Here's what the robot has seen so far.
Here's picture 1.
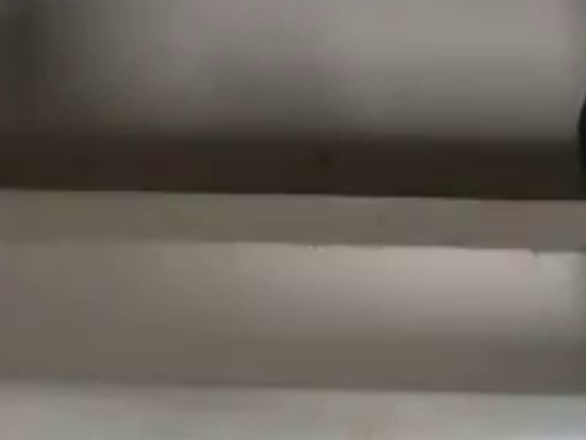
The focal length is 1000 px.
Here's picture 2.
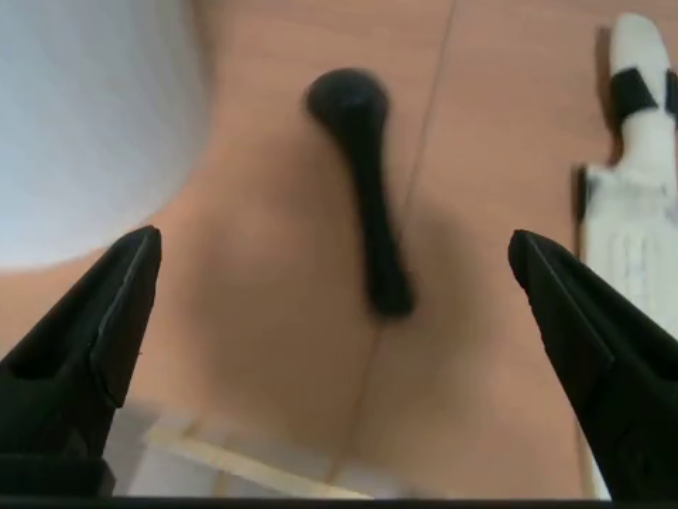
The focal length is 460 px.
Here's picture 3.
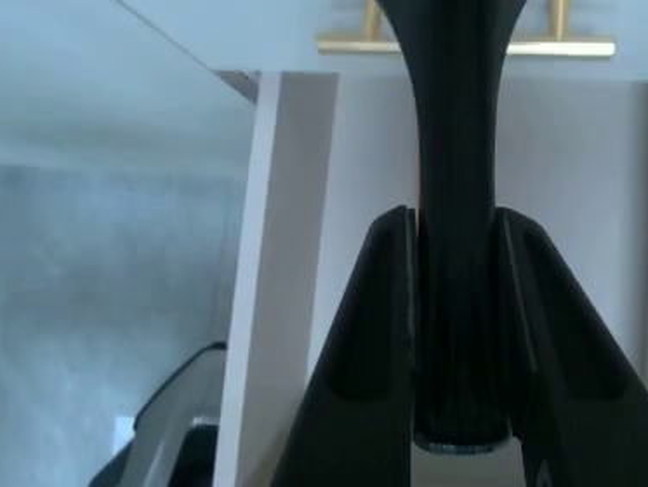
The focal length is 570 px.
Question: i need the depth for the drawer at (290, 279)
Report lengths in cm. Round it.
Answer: 49cm.

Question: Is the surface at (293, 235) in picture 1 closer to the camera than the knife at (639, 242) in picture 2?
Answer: Yes.

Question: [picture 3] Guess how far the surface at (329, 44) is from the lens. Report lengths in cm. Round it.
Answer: 28cm.

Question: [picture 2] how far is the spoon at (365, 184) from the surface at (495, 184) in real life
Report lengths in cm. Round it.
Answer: 7cm.

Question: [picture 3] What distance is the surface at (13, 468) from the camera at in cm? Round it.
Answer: 111cm.

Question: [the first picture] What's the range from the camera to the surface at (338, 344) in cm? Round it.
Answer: 12cm.

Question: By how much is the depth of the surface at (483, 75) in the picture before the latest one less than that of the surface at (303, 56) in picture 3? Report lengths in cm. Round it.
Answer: 5cm.

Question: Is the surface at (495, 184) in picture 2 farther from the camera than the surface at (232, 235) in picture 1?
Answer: Yes.

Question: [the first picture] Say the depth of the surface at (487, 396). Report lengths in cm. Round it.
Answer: 12cm.

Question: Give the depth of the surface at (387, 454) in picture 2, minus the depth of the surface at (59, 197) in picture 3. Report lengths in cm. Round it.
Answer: -88cm.

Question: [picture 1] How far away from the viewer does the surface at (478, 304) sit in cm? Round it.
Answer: 12cm.

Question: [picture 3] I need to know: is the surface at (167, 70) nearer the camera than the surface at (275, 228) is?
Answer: Yes.

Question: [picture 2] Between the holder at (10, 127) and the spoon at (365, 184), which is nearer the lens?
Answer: The holder.

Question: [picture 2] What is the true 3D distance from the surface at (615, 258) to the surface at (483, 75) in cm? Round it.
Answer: 13cm.

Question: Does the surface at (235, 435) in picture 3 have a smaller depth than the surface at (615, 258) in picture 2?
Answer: No.

